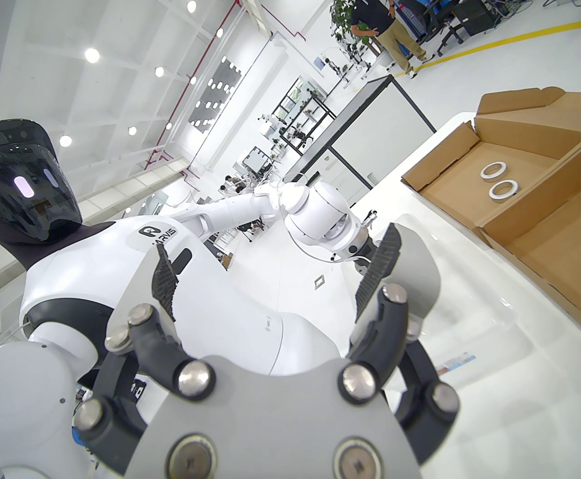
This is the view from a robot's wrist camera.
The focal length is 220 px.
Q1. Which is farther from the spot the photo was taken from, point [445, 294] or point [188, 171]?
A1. point [188, 171]

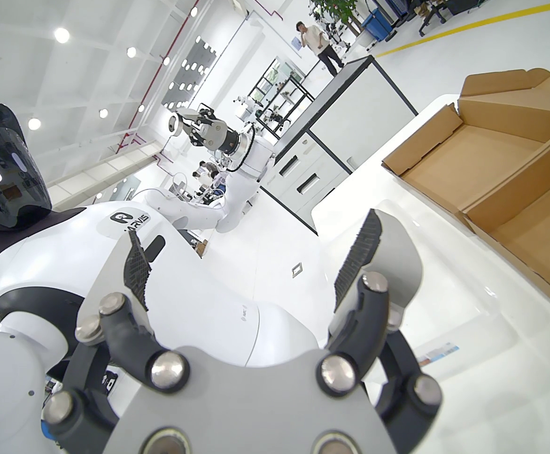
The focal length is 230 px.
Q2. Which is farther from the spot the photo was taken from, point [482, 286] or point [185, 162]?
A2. point [185, 162]

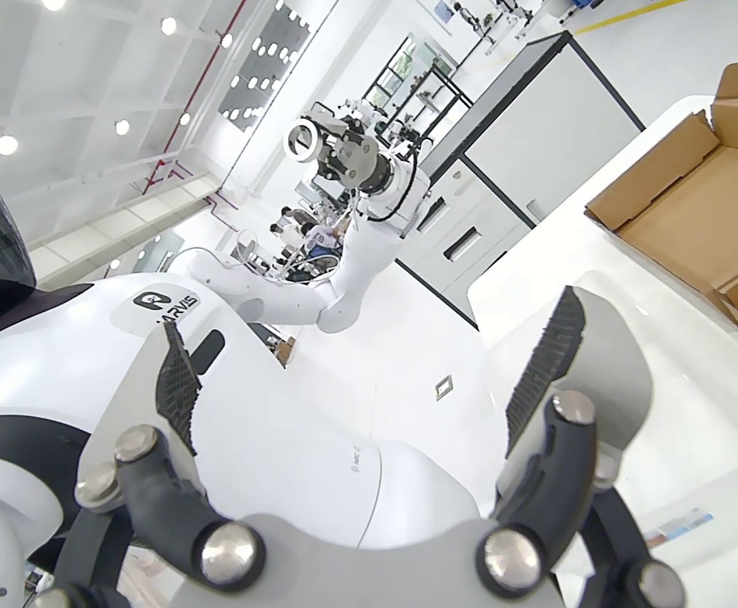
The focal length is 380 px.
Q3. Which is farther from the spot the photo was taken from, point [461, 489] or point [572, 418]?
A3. point [461, 489]

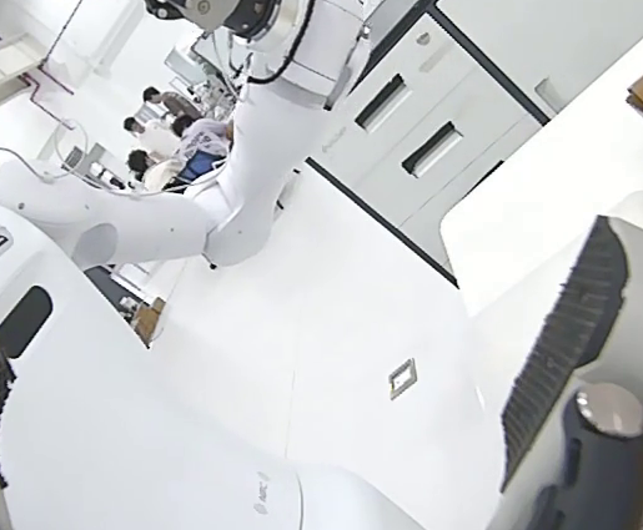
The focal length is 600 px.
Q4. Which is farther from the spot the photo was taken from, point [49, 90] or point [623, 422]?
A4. point [49, 90]

